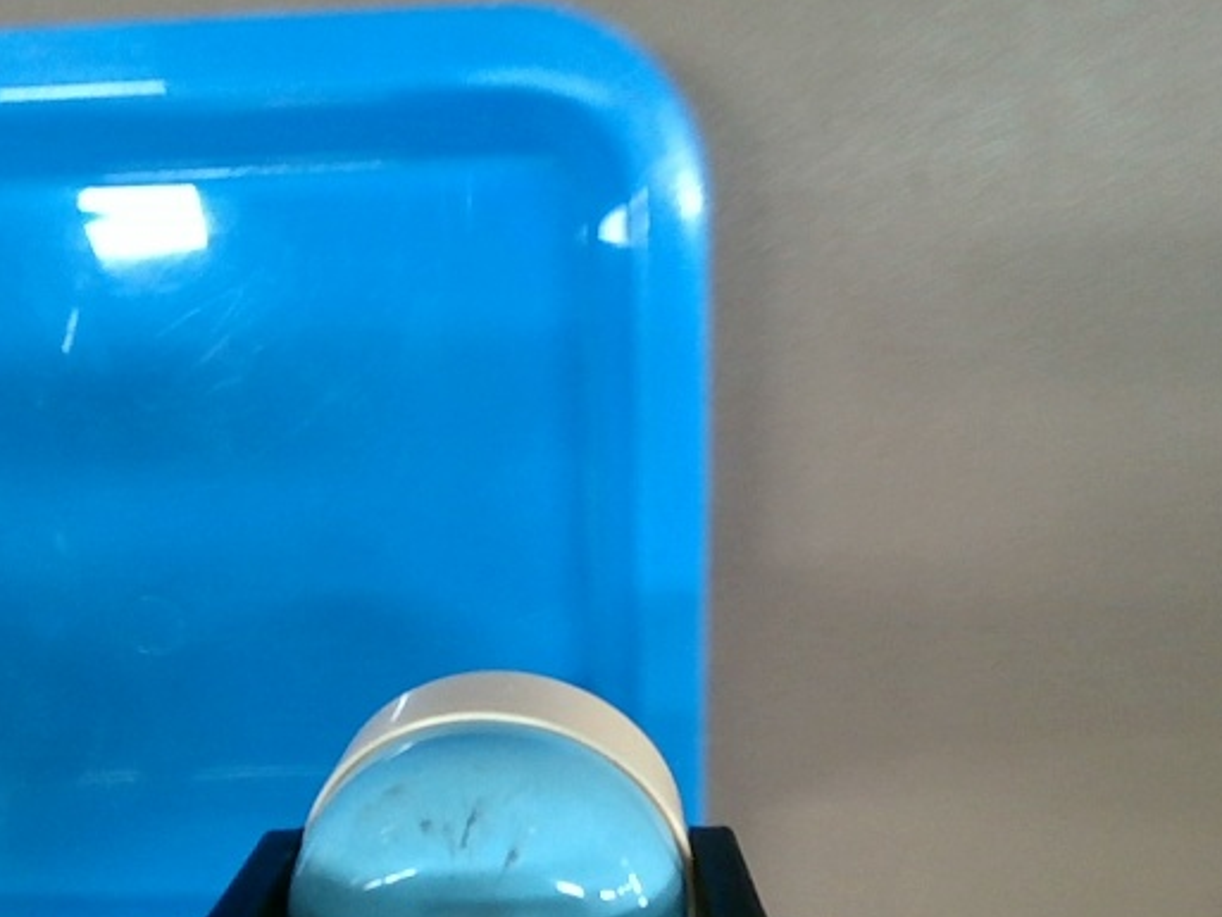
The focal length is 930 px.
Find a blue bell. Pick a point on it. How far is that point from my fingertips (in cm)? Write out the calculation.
Where the fingertips would meet: at (497, 865), depth ≈ 16.4 cm
Blue bell: at (496, 906), depth ≈ 11.9 cm
Forward = object depth − fingertip depth = 11.9 − 16.4 = -4.5 cm
Right of the fingertips ≈ 0.3 cm
Down from the fingertips ≈ -1.1 cm
Total distance = √(forward² + right² + down²) = √((-4.5)² + 0.3² + (-1.1)²) = 4.6 cm
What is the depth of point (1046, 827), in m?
0.24
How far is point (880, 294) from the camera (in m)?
0.21
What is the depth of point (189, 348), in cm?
21.7
